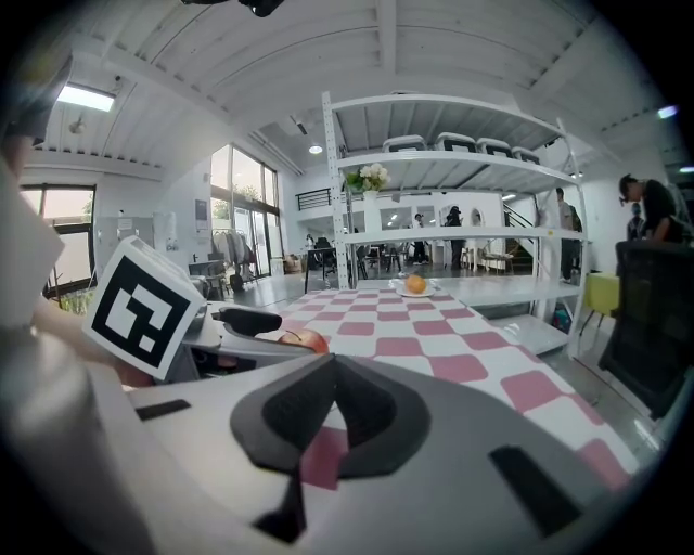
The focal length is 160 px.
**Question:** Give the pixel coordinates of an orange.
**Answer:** 414,285

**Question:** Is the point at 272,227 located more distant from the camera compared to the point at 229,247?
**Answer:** Yep.

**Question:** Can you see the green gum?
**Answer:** Nope.

